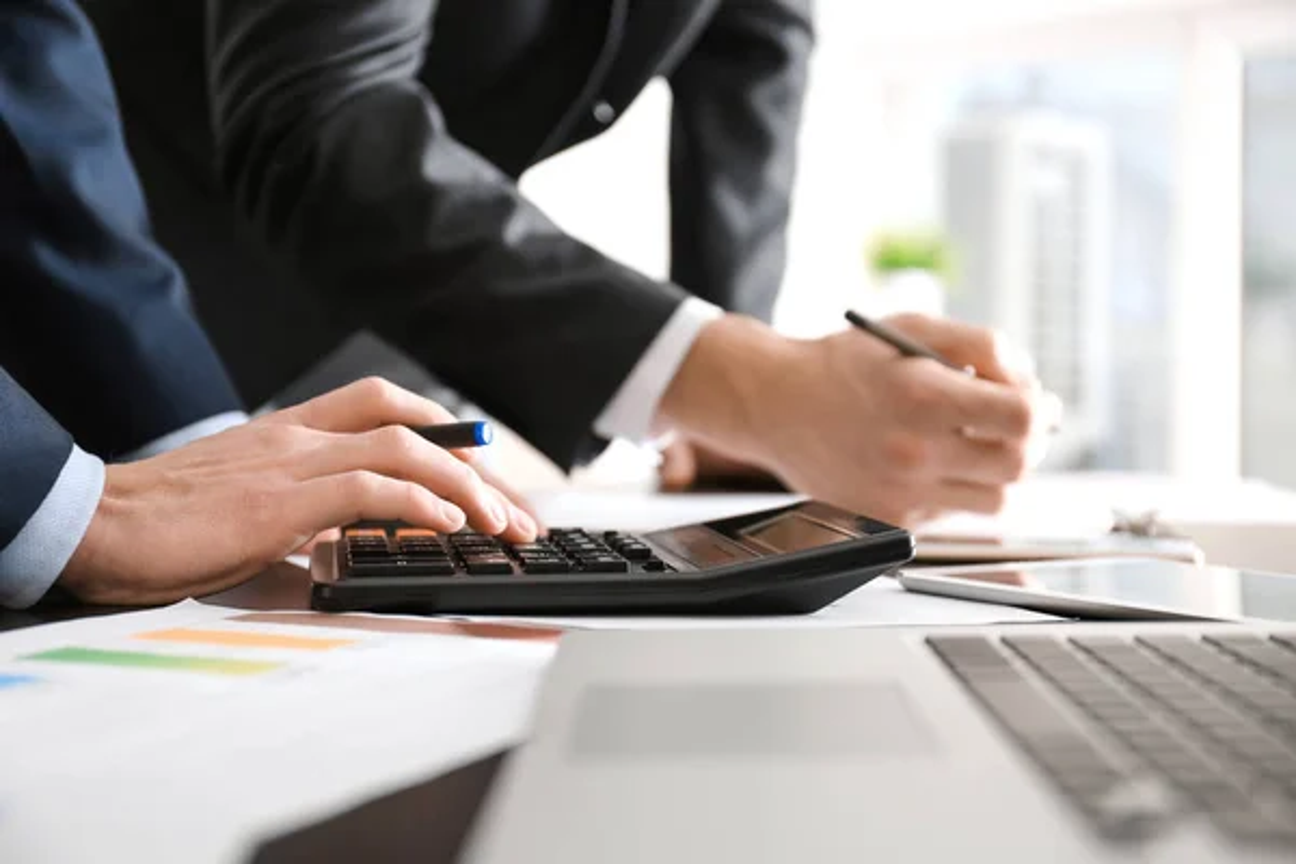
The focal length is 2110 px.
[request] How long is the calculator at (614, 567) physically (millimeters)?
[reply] 180
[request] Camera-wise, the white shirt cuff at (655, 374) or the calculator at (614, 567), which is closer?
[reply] calculator
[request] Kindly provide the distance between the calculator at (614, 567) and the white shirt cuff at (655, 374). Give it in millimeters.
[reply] 274
